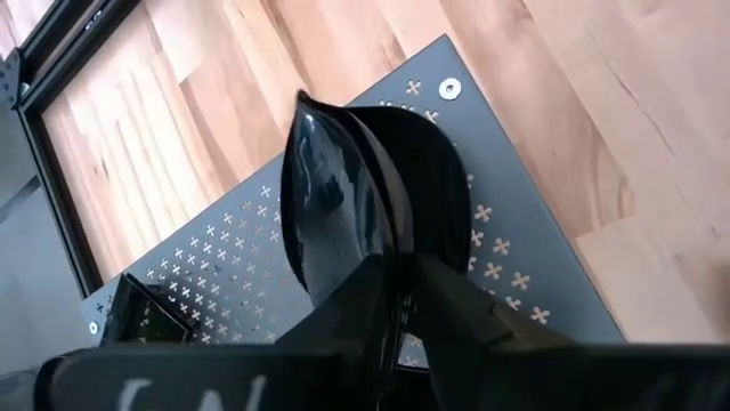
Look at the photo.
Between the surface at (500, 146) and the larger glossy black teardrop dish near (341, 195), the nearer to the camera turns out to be the larger glossy black teardrop dish near (341, 195).
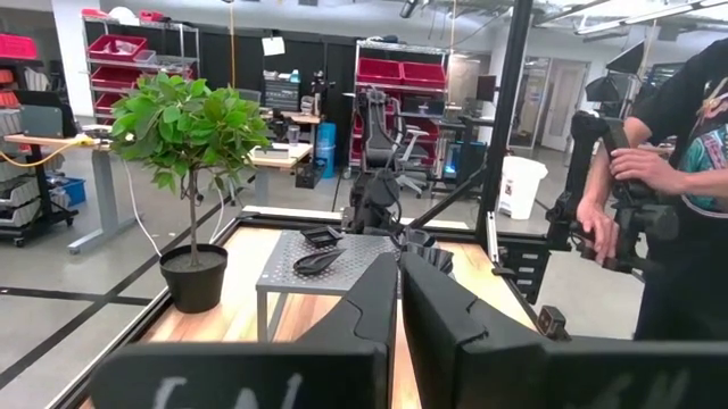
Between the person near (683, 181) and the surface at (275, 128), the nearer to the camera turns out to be the person near (683, 181).
